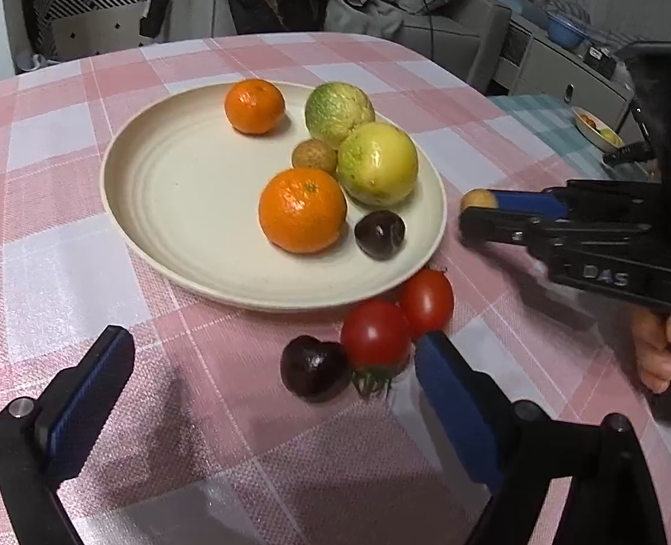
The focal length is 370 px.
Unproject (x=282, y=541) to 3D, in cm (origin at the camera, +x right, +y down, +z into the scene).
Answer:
(-1.4, 10.0, 11.0)

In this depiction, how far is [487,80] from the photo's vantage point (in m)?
1.52

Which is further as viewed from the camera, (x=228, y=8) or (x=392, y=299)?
(x=228, y=8)

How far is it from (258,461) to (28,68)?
1.16 metres

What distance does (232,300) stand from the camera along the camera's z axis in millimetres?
138

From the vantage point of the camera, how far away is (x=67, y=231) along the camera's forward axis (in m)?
0.16

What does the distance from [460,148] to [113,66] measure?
35.2 centimetres

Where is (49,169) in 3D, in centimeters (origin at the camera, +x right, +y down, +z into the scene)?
(-18.7, -6.4, 18.5)

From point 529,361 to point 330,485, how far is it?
12.6 centimetres

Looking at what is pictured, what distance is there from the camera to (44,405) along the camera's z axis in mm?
61

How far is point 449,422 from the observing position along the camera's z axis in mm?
96

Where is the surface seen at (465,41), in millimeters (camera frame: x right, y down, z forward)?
(571, -901, 1237)

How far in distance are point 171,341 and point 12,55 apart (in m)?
1.05

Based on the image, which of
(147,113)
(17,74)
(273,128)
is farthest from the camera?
(17,74)

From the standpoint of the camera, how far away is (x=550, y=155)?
36.4 centimetres

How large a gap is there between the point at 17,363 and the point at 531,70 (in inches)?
59.17

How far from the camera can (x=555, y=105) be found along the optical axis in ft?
2.77

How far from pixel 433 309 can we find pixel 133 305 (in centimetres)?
13.5

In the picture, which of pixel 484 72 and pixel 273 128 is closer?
pixel 273 128

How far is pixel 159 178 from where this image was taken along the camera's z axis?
0.646ft

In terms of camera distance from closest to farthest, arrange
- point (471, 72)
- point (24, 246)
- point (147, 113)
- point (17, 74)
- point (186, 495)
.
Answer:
point (186, 495) < point (24, 246) < point (147, 113) < point (17, 74) < point (471, 72)

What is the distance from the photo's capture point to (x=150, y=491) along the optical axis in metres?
0.11

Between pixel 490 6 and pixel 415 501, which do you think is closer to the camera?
pixel 415 501
